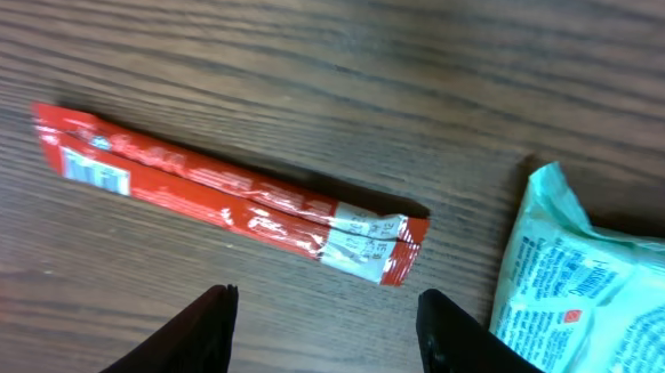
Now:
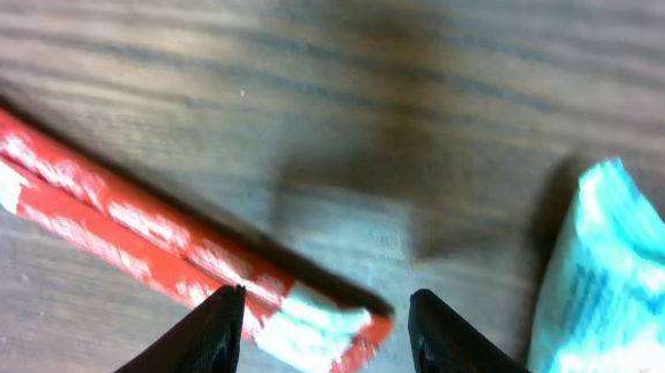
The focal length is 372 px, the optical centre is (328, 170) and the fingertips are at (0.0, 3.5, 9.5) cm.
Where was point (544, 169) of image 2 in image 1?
[510, 165]
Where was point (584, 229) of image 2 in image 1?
[529, 210]
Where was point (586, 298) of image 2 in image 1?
[528, 260]
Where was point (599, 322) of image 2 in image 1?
[536, 277]
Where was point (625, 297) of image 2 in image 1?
[554, 259]
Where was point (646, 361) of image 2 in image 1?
[569, 305]
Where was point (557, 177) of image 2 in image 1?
[519, 172]
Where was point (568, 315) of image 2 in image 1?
[516, 272]
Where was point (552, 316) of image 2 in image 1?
[507, 274]
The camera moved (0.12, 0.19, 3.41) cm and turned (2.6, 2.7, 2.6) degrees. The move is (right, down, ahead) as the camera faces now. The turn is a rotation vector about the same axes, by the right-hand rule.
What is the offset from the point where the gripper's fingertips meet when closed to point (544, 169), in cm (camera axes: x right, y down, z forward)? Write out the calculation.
Match in image 1: (510, 165)
Lens distortion: small
Corrected for the turn = (510, 165) rotated by (-2.6, -2.7, -2.6) degrees = (489, 174)
Parallax in x = 489 - 544 = -55 px
Pixels from centre = 489 - 328 = 161 px
Depth = (focal length * move right - pixels from centre * move ahead) / parallax = (372 * 0.12 - 161 * 3.41) / (-55) = (44.64 - 549.01) / (-55) = -504.37 / (-55) = 9.2 cm
Right of the camera = (x - centre x) * depth / focal length = (544 - 328) * 9.2 / 372 = 5.3 cm
Down from the camera = (y - centre y) * depth / focal length = (169 - 170) * 9.2 / 372 = 0.0 cm
Offset = (right, down, depth) - fingertips = (5.3, 0.0, 9.2) - (0.0, 3.5, 9.5) = (5.3, -3.5, -0.3) cm
Would closing now pinch that exact spot? no
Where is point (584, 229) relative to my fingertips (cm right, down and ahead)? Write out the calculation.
Match in image 1: (529, 210)
Lens distortion: small
Corrected for the turn = (529, 210) rotated by (-2.6, -2.7, -2.6) degrees = (510, 217)
Parallax in x = 510 - 584 = -74 px
Pixels from centre = 510 - 328 = 182 px
Depth = (focal length * move right - pixels from centre * move ahead) / parallax = (372 * 0.12 - 182 * 3.41) / (-74) = (44.64 - 620.62) / (-74) = -575.98 / (-74) = 7.8 cm
Right of the camera = (x - centre x) * depth / focal length = (584 - 328) * 7.8 / 372 = 5.4 cm
Down from the camera = (y - centre y) * depth / focal length = (229 - 170) * 7.8 / 372 = 1.2 cm
Offset = (right, down, depth) - fingertips = (5.4, 1.2, 7.8) - (0.0, 3.5, 9.5) = (5.4, -2.3, -1.7) cm
Would closing now pinch that exact spot? no
